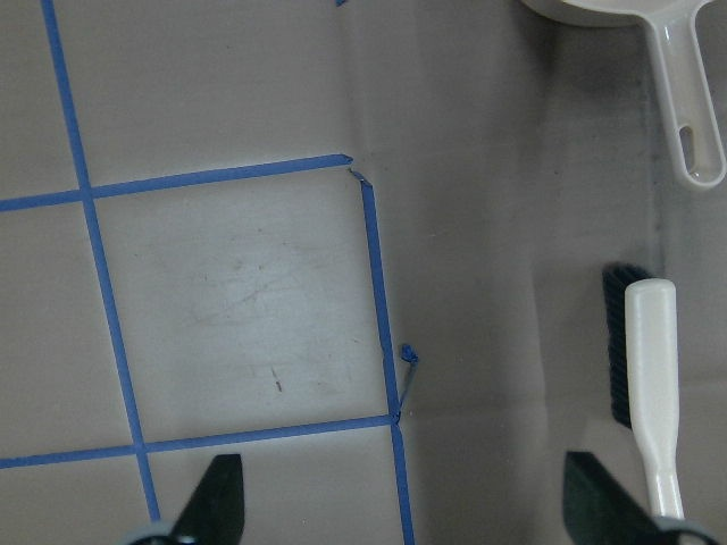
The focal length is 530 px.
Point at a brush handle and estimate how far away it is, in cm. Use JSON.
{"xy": [652, 357], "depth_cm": 41.8}
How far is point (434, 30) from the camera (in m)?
0.430
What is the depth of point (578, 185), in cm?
45.0
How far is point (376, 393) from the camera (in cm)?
48.4
